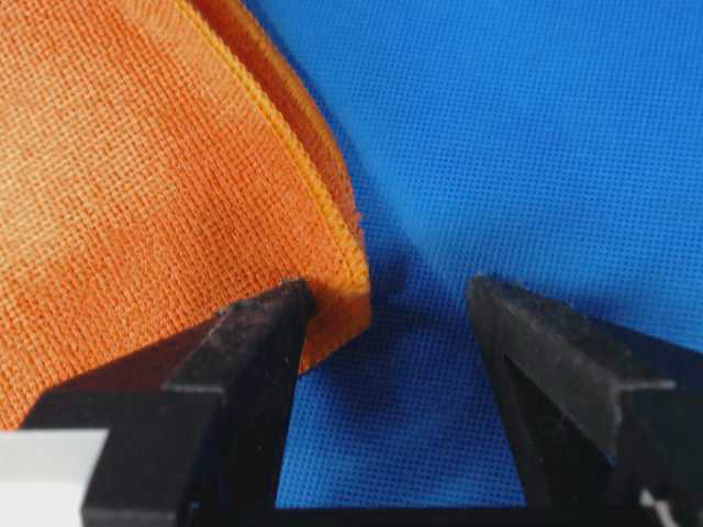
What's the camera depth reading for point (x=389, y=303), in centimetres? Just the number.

16.6

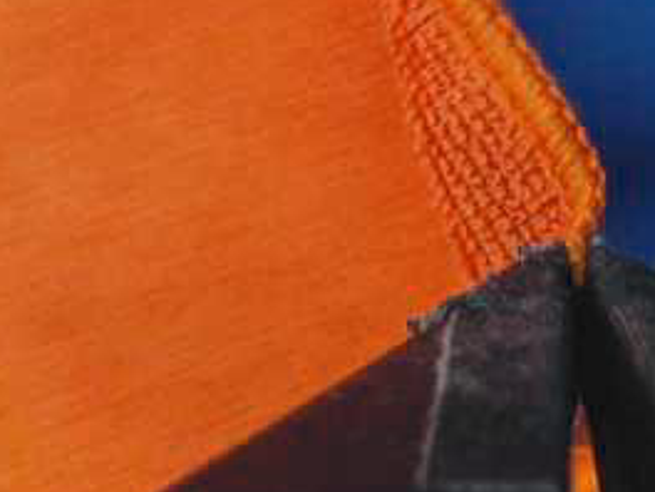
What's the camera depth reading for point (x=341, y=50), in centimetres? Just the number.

19.7

